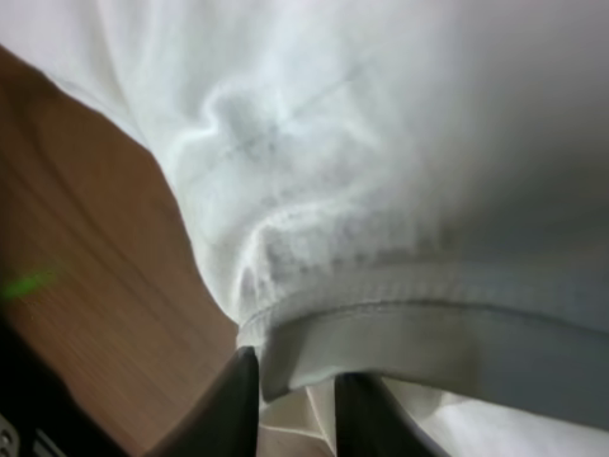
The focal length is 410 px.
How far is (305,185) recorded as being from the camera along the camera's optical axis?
0.116 m

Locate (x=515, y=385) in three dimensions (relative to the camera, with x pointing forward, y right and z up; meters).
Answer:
(0.102, 0.052, -0.039)

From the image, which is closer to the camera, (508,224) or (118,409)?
(508,224)

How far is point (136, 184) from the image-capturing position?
16.5 centimetres

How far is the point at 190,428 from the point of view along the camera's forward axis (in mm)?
61

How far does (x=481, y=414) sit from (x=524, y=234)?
57mm

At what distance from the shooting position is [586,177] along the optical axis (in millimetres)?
92

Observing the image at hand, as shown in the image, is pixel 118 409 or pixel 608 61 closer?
pixel 608 61

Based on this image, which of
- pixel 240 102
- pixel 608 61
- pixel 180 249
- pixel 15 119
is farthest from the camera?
pixel 15 119

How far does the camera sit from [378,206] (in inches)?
4.36

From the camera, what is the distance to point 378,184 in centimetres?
10.9

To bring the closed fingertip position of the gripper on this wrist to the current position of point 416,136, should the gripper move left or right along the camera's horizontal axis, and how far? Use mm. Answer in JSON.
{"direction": "right", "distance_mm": 30}

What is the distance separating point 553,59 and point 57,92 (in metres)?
0.178

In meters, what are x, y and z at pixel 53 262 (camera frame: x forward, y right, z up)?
(0.209, -0.130, -0.017)

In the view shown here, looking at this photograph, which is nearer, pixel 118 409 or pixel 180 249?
pixel 180 249

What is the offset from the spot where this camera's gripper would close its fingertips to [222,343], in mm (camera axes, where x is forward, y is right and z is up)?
(77, -32, -14)

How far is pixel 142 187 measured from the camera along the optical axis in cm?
16.4

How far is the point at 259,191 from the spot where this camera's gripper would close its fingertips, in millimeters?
54

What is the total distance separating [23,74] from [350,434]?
19.5cm

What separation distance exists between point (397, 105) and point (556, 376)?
0.250 feet

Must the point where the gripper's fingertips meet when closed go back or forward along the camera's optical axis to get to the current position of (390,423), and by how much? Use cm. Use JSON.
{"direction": "back", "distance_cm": 3.1}

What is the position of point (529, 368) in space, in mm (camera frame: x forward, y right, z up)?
(101, 55, -34)

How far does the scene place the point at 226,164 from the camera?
0.411ft

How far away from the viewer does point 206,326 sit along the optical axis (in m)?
0.173

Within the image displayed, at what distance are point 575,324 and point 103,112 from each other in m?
0.170

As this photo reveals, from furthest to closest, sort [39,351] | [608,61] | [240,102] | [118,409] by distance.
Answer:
[39,351] > [118,409] > [240,102] > [608,61]
